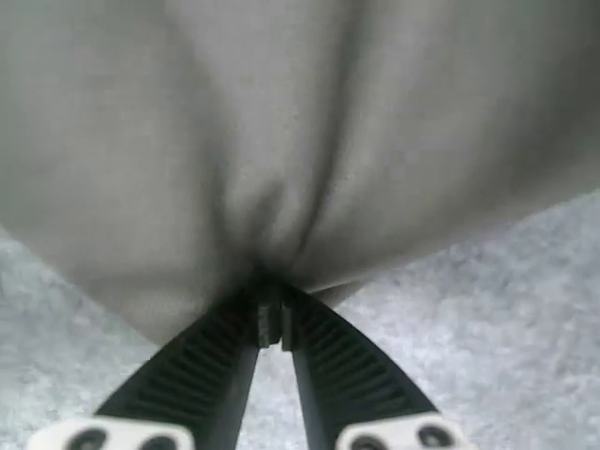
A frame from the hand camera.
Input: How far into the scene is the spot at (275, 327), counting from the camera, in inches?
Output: 4.8 inches
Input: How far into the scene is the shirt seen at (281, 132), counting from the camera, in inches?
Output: 4.1 inches
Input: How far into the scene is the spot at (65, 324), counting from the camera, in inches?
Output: 5.7 inches
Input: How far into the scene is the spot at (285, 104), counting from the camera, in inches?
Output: 4.0 inches
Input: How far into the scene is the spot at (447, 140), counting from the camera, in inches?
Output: 4.2 inches
